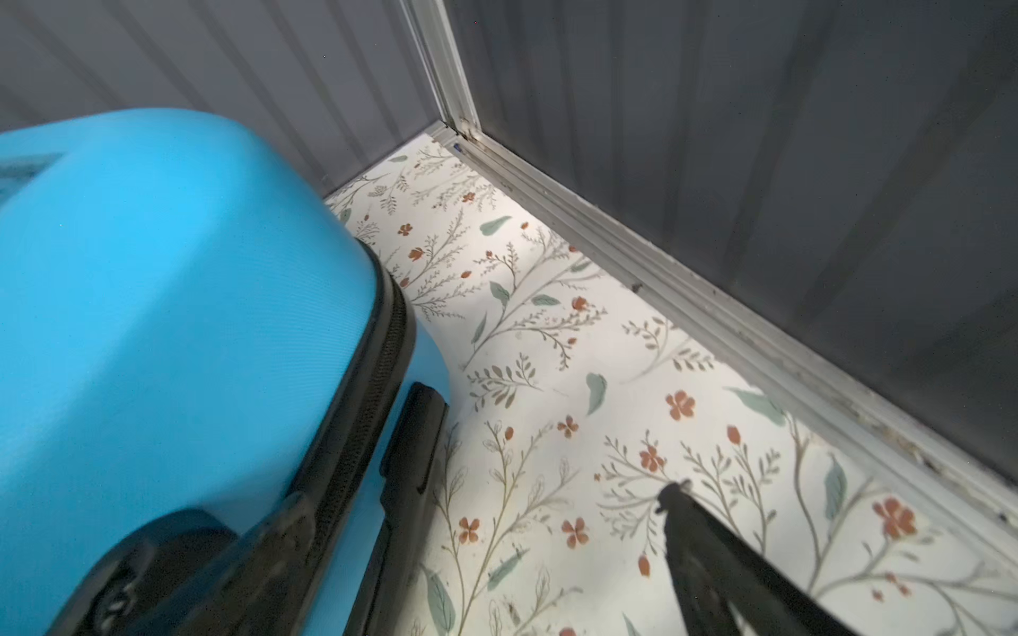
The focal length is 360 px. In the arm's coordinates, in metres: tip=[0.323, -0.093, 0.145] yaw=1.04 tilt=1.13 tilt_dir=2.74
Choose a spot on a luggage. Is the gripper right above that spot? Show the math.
Luggage: pixel (224, 376)
Spot straight below the gripper: (550, 556)
Offset right in the image ≈ -0.076 m
Offset up in the image ≈ 0.035 m
Image right, in the arm's axes = (cos(yaw), sin(yaw)) = (cos(1.04), sin(1.04)) = (0.506, 0.862)
Image up, in the arm's axes = (-sin(yaw), cos(yaw)) = (-0.862, 0.506)
Move = offset right × image right + offset up × image up = -0.076 × (0.506, 0.862) + 0.035 × (-0.862, 0.506) = (-0.069, -0.048) m
New position = tip + move = (0.323, -0.093) + (-0.069, -0.048) = (0.254, -0.141) m
Length of the move = √((-0.069)² + (-0.048)²) = 0.084 m
Lined up (within 0.02 m)? 0.084 ≥ 0.02, so no
